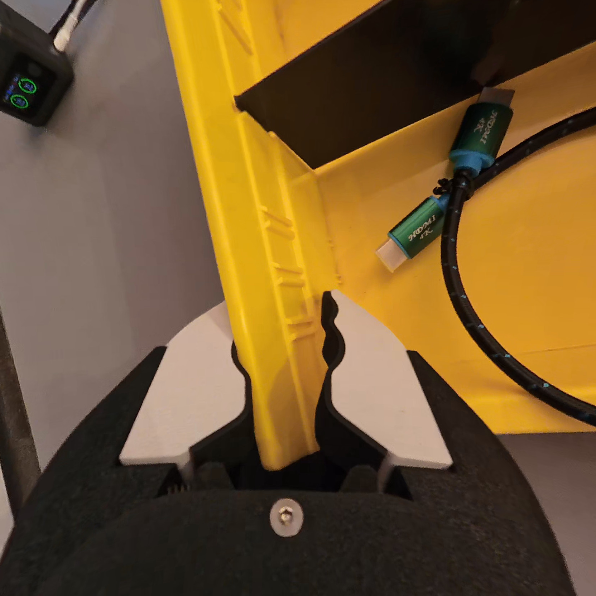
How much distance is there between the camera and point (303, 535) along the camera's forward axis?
0.045 metres

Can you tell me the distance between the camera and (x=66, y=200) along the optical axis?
11.55 inches

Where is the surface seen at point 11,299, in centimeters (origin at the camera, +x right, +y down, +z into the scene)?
(-34.6, 0.4, 34.0)

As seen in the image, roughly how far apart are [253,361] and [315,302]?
0.185 feet

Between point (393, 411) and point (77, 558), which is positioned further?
point (393, 411)

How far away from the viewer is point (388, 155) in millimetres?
169

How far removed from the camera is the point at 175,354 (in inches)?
3.45

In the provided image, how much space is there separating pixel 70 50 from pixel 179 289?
0.863ft

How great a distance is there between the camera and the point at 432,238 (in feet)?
0.504

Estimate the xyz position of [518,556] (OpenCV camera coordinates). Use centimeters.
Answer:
(3.7, 4.4, 4.7)

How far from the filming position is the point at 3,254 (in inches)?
13.56

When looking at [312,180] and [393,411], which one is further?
[312,180]

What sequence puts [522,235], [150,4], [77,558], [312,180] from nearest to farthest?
[77,558] → [522,235] → [312,180] → [150,4]

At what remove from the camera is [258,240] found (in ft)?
0.373

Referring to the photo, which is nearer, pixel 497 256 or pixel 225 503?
pixel 225 503

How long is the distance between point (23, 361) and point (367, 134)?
17.21 inches

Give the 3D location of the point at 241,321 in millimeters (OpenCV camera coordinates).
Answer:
(-19, 8, 95)

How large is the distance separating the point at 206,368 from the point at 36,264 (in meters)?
0.357

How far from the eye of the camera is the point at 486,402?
12.2 cm

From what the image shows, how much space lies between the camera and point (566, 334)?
0.139m

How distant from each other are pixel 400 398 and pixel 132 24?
1.153ft

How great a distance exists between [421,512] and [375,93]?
0.505ft

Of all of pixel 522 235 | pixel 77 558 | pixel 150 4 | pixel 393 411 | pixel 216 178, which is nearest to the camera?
pixel 77 558
